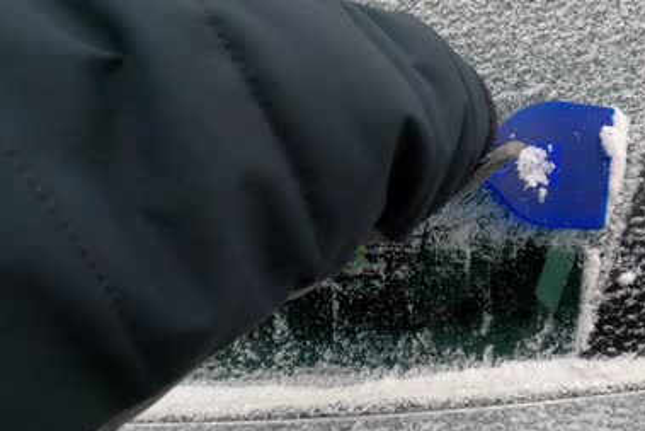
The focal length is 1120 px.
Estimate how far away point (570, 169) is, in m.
0.943
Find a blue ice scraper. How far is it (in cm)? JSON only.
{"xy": [569, 166], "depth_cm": 94.6}
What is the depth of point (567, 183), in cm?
93.8
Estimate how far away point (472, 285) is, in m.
0.926
